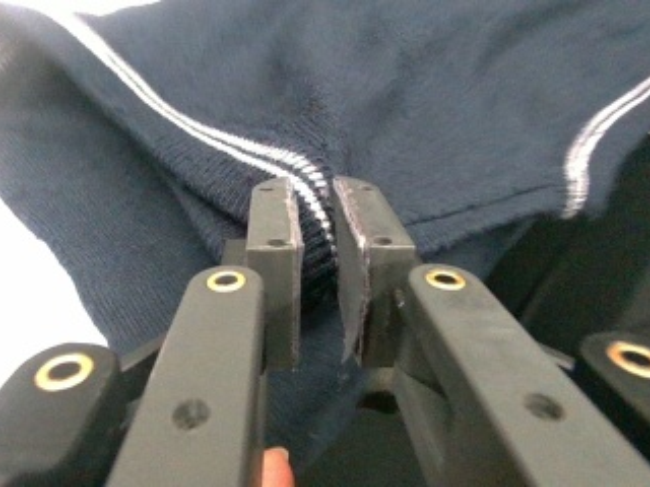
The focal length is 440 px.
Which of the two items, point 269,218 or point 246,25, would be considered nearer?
point 269,218

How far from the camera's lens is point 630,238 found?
336 millimetres

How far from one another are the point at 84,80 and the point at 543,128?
195 millimetres

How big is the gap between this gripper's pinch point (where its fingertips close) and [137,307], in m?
0.065

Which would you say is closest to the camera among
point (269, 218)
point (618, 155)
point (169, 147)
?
point (269, 218)

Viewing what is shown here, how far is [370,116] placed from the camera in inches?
7.15

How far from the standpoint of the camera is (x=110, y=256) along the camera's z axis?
140 mm

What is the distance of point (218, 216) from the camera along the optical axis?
14.5 cm

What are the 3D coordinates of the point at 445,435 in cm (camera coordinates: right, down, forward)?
(1.9, 3.0, 7.0)

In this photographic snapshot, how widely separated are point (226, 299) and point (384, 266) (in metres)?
0.033

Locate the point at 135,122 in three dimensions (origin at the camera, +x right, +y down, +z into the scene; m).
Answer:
(-0.067, -0.042, 0.150)

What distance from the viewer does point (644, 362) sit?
6.9 cm

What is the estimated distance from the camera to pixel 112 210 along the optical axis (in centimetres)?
15.1

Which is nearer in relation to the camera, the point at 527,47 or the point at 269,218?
the point at 269,218

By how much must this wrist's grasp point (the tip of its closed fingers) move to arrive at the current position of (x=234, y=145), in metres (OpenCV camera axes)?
(-0.028, -0.031, 0.047)

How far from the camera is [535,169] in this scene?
0.192 meters

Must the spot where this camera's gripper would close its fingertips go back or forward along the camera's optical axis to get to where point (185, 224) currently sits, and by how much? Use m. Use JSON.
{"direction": "forward", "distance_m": 0.045}

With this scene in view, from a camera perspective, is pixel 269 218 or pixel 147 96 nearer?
pixel 269 218

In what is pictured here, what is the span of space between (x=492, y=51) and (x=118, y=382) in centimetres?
23.0

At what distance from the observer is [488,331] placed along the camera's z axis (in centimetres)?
6.9

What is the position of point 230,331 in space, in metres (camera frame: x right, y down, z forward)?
(-0.015, 0.014, 0.066)

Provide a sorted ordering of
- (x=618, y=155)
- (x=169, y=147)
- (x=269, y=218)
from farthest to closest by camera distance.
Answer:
(x=618, y=155) > (x=169, y=147) > (x=269, y=218)

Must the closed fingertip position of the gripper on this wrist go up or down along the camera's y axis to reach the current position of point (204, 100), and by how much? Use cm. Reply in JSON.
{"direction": "up", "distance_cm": 5.1}

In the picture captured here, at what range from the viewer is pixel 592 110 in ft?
0.729

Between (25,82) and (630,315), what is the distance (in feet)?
1.203

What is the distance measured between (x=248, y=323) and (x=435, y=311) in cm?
3.0

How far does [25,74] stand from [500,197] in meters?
0.192
